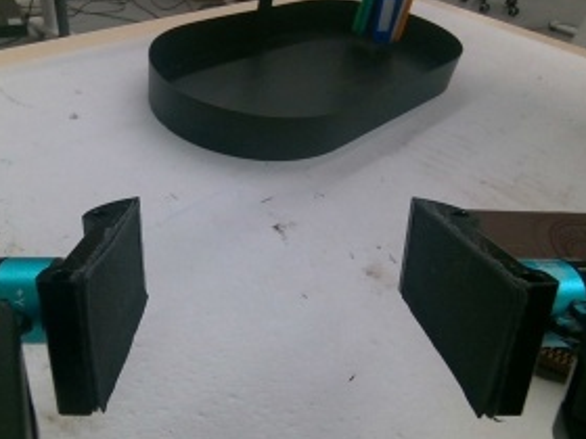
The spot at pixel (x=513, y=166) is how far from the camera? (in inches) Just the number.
12.9
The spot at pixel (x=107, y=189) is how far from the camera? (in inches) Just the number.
9.2
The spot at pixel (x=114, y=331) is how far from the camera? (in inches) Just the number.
3.1
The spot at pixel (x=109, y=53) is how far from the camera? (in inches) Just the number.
14.1
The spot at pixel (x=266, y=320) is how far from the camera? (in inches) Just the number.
7.5
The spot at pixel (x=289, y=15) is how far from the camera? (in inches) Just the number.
16.8
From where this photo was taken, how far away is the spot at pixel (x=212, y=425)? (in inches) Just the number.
6.0
